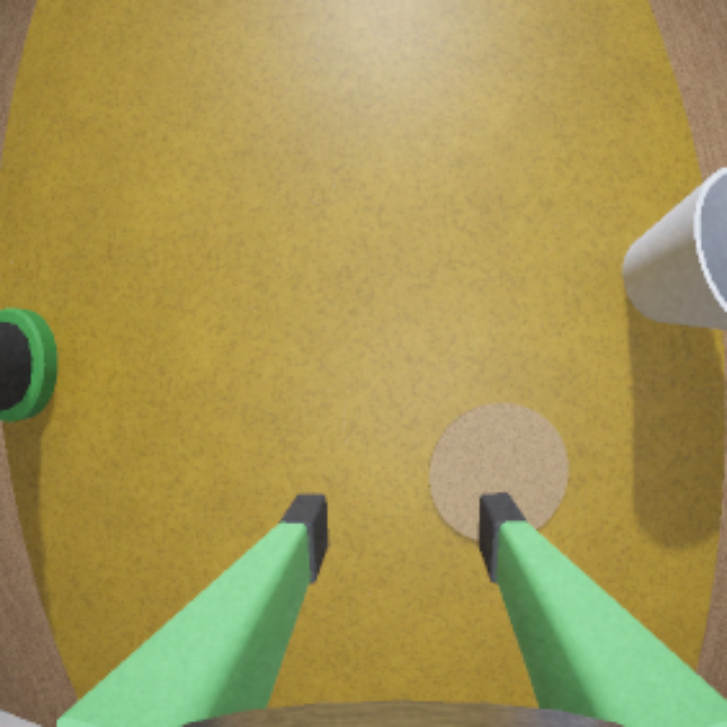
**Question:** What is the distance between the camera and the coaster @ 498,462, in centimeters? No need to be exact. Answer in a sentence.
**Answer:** The coaster @ 498,462 appears at a camera distance of 30 centimetres.

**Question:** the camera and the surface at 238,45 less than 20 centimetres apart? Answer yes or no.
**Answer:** no

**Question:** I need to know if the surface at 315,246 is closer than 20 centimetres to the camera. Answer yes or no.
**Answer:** no

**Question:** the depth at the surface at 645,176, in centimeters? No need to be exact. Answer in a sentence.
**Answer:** Along the camera's viewing axis, the surface at 645,176 is 29 centimetres out.

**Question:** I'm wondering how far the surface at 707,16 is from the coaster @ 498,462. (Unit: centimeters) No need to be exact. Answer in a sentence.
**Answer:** The direct distance between the coaster @ 498,462 and the surface at 707,16 works out to 182 centimetres.

